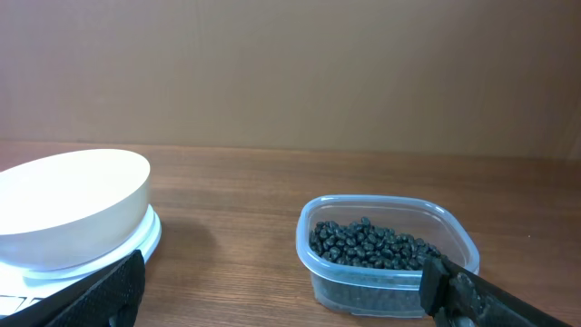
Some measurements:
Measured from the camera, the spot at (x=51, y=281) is 28.3cm away.
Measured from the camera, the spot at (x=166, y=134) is 64.4cm away.
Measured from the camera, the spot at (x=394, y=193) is 48.0cm away.
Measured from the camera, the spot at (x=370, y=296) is 25.5cm away.
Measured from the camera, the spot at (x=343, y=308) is 27.6cm away.
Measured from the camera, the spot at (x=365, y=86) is 56.2cm away.
